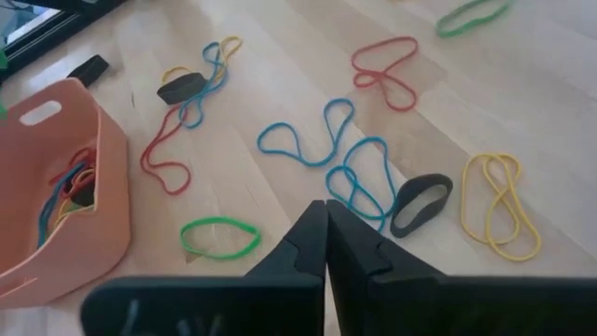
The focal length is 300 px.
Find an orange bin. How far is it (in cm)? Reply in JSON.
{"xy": [47, 271], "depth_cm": 23.1}
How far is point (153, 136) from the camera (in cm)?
34.8
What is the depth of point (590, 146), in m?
0.203
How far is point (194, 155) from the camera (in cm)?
31.3
